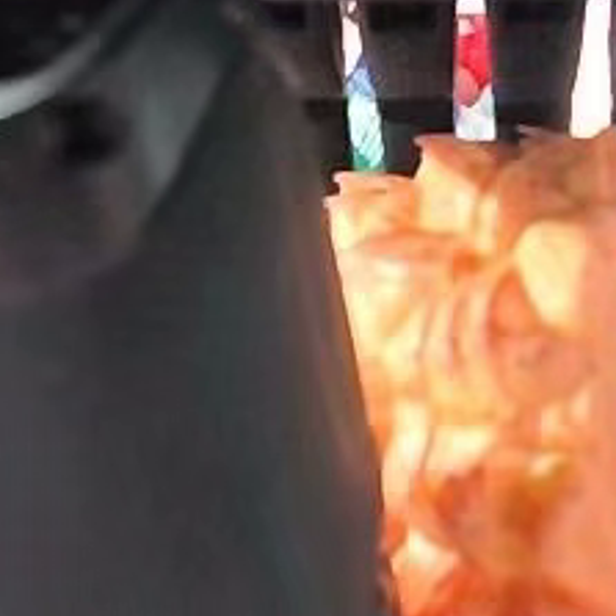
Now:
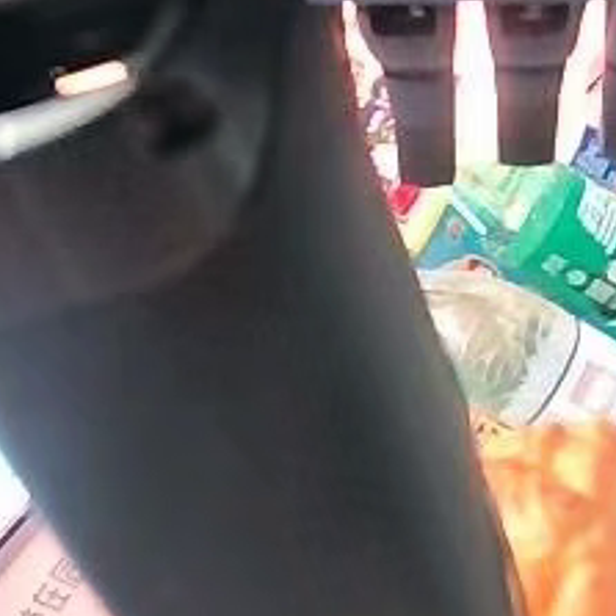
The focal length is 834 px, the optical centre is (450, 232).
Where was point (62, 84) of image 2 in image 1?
moved
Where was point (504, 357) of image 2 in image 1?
hidden
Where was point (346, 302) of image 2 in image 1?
on the gripper
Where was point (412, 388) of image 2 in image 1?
on the gripper
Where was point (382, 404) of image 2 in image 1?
on the gripper
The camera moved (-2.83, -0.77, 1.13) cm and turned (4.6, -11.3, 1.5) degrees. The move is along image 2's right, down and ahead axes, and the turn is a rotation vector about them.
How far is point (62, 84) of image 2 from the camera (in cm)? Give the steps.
Match in image 1: it moved, so can't triangulate
Estimated depth ~ 5.3 cm
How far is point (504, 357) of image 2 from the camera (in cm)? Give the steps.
Match in image 1: hidden, so can't triangulate
Estimated depth ~ 37.8 cm
